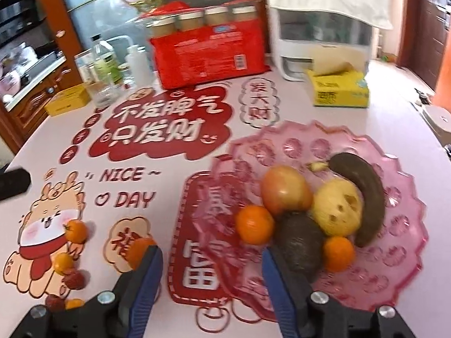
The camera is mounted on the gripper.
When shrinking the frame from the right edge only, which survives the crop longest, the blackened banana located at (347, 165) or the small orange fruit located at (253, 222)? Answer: The small orange fruit
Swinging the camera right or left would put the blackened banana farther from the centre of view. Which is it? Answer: Left
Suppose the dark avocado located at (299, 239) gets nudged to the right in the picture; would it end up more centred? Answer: No
